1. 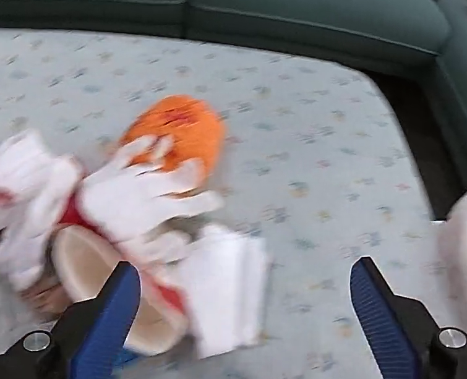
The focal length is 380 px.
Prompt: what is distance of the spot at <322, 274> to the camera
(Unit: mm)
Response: 322 mm

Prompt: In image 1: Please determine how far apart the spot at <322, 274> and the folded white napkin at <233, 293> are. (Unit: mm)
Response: 84 mm

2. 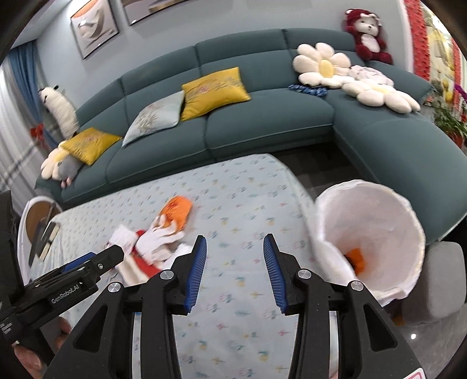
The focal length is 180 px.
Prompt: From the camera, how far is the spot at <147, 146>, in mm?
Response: 923 mm

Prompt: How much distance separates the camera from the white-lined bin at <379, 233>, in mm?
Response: 343 mm

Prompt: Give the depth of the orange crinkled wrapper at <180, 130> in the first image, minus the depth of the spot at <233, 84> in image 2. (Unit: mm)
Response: -616 mm

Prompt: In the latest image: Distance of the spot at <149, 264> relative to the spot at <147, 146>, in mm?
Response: 820 mm

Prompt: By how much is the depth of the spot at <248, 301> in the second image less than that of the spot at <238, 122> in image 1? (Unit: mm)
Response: 145 mm

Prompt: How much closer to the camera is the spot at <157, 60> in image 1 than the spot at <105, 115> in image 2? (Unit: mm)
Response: 799 mm

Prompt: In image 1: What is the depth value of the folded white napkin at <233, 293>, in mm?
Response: 292 mm

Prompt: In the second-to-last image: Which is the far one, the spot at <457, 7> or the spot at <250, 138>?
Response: The spot at <457, 7>

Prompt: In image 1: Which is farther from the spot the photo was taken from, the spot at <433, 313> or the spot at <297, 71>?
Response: The spot at <297, 71>

